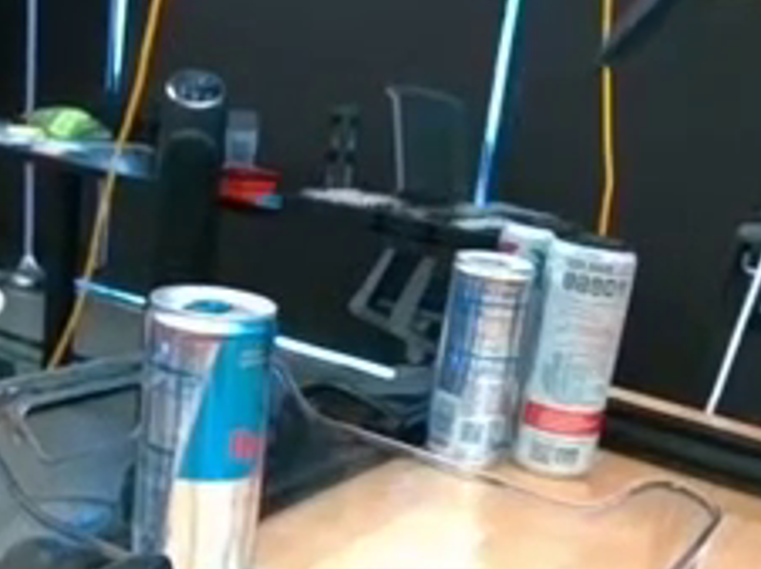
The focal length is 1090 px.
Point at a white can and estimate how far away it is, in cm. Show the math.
Location: (587, 281)
Edges: (549, 472), (595, 240)
Size in pixels = √((595 - 549)² + (472 - 240)²) = 237 px
Real size ≈ 15.4 cm
Depth = focal length · real size / size in pixels = 1090 · 15.4 / 237 = 70.8 cm
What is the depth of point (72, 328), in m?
3.011
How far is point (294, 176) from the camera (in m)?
2.877
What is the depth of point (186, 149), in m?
2.278
